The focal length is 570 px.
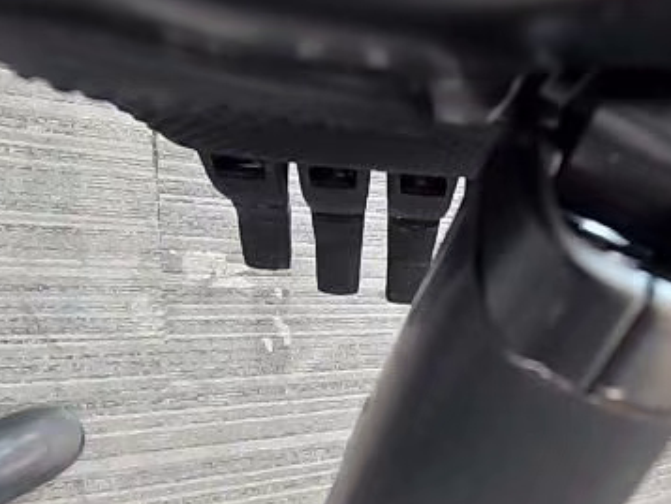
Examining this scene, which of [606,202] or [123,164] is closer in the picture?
[606,202]

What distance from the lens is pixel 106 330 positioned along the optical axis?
0.637m

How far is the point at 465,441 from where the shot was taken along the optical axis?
0.062 m

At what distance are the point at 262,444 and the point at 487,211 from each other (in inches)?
25.27

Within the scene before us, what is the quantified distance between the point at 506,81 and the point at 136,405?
0.641 meters

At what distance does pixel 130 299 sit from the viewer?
65.0 cm

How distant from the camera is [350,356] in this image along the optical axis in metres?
0.709

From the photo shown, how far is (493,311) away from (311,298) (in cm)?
65.6

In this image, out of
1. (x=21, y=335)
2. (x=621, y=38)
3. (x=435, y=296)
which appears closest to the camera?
(x=621, y=38)

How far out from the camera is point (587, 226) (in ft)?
0.189

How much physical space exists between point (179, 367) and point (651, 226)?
25.10 inches

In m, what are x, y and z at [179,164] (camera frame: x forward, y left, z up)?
(0.697, 0.171, 0.095)

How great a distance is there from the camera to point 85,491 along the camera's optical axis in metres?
0.600

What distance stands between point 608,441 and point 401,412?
0.95 inches

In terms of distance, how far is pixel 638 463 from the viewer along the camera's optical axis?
0.190ft

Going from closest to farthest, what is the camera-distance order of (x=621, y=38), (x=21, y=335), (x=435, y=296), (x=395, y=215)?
(x=621, y=38)
(x=435, y=296)
(x=395, y=215)
(x=21, y=335)

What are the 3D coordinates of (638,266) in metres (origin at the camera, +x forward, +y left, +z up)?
(0.055, -0.031, -0.001)

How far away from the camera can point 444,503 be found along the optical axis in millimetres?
65

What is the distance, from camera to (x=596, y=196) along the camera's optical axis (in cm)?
5.7

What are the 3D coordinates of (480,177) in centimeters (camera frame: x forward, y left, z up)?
(6.7, -1.7, 0.9)

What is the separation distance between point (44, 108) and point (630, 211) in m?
0.704

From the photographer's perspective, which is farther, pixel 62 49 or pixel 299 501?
pixel 299 501
